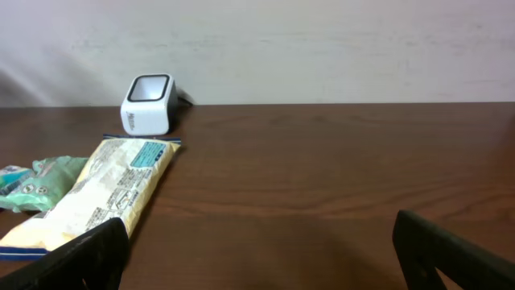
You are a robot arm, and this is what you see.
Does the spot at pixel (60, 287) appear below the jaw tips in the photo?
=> Yep.
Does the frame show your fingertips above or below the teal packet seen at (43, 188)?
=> Below.
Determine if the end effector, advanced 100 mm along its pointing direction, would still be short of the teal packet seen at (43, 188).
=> Yep.
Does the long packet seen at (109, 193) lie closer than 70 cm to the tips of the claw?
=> Yep.
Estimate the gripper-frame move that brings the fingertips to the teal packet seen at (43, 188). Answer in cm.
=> Left: 27.1 cm, down: 11.8 cm and forward: 20.2 cm.
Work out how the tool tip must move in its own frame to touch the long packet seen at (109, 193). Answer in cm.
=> Left: 18.0 cm, down: 11.7 cm and forward: 19.2 cm.
